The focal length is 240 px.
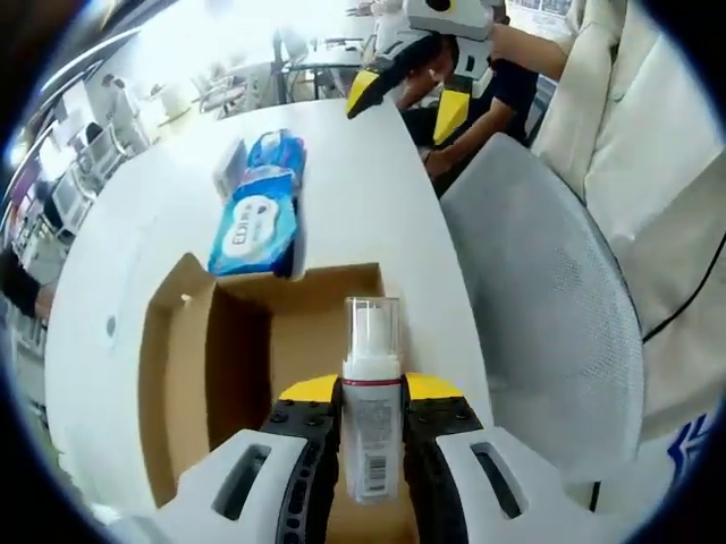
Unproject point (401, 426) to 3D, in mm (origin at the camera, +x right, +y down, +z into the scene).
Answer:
(14, 74, 95)

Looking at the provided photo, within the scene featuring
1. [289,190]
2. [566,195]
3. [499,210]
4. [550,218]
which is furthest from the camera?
[289,190]

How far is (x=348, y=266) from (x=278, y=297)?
0.273 feet

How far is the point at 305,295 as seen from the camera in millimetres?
226

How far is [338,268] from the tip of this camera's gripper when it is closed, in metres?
0.092

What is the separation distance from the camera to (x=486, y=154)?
0.944ft

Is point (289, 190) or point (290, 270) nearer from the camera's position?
point (290, 270)

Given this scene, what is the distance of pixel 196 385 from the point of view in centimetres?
14.3

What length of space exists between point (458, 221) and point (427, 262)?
0.325 feet

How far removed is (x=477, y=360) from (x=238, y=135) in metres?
0.706

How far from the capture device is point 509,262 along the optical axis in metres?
0.280

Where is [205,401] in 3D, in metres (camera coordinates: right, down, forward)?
(-0.129, 0.102, 0.131)

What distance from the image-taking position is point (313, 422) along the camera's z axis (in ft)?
0.221

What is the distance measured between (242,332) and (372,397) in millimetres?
174

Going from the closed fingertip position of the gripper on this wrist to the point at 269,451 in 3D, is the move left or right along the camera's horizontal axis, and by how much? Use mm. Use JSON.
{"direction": "left", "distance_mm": 27}

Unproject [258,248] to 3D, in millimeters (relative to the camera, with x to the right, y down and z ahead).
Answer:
(-137, -26, 267)

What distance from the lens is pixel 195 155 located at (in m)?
0.453

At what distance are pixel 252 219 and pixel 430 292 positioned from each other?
253 millimetres

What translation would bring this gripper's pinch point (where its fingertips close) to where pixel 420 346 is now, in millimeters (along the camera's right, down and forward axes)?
(56, 34, 129)

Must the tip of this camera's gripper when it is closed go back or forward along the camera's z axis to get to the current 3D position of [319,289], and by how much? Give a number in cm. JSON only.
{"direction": "forward", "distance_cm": 9.5}

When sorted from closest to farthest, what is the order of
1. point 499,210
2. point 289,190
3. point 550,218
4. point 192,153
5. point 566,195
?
point 566,195
point 550,218
point 499,210
point 289,190
point 192,153

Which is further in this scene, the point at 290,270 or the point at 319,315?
the point at 290,270

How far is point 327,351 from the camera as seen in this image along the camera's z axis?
0.244 metres

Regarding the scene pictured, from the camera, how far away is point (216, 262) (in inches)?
10.05

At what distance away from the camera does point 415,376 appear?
0.105 metres

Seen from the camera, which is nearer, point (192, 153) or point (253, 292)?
point (253, 292)

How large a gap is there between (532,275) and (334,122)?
53.3cm
